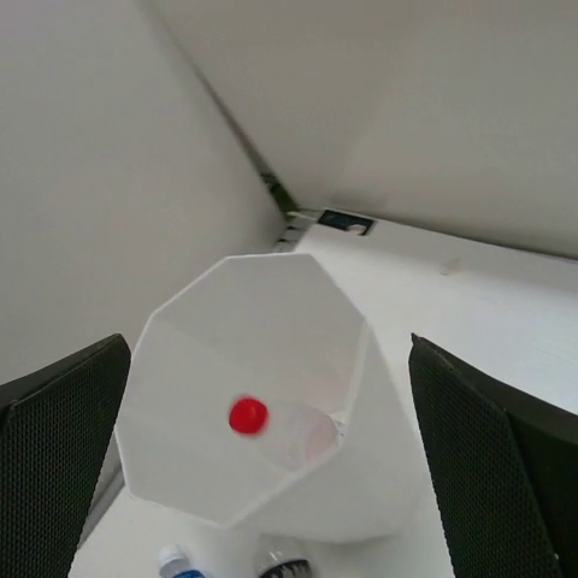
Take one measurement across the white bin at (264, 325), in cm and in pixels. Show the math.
Physical span ≈ 20.4 cm
Opposite edges: (257, 530), (297, 255)
Span in pixels = √((297 − 257)² + (530 − 255)²) = 278 px
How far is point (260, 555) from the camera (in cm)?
50.9
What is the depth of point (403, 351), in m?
0.612
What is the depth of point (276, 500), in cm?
28.0
